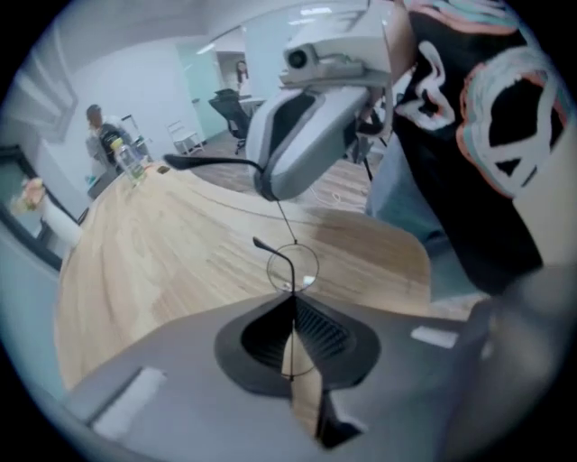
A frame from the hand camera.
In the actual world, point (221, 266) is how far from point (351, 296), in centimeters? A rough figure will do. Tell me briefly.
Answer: The vector from point (221, 266) to point (351, 296) has a length of 13 cm.
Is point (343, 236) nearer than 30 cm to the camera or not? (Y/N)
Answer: Y
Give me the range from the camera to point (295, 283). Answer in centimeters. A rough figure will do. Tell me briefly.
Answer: The estimated depth of point (295, 283) from the camera is 12 cm.
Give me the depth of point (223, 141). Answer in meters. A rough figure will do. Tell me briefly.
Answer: Point (223, 141) lies at roughly 2.61 m from the camera.
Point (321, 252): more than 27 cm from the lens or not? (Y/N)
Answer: N
